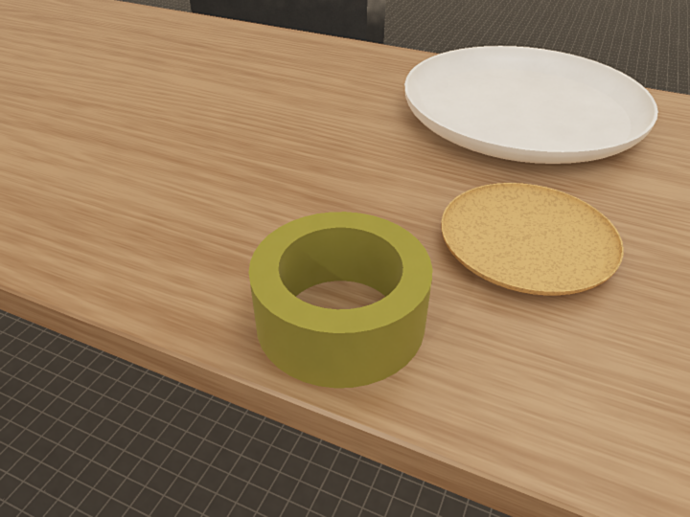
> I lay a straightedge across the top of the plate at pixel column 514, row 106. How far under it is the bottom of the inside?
0.8 inches
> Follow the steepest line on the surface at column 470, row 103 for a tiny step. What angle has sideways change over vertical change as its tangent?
90 degrees
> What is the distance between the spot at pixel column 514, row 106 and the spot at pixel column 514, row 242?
9.1 inches
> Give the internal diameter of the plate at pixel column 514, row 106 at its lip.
9.6 inches
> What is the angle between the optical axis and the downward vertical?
50 degrees
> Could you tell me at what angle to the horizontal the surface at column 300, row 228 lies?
0 degrees
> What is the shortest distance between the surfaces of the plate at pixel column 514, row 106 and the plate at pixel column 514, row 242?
1.3 inches
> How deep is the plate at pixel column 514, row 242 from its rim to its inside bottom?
0.4 inches
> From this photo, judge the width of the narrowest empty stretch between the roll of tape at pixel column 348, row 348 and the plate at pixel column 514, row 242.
1.7 inches
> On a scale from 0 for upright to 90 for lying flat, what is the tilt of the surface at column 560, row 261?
90 degrees
